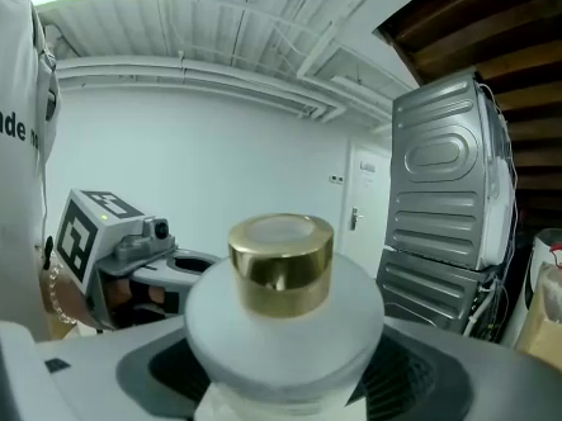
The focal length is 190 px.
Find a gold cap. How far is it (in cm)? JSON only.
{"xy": [281, 255], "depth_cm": 4.7}
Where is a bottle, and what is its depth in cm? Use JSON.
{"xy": [286, 318], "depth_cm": 5.5}
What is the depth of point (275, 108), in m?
2.096
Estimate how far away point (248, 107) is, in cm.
197.3
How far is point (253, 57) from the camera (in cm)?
163.1
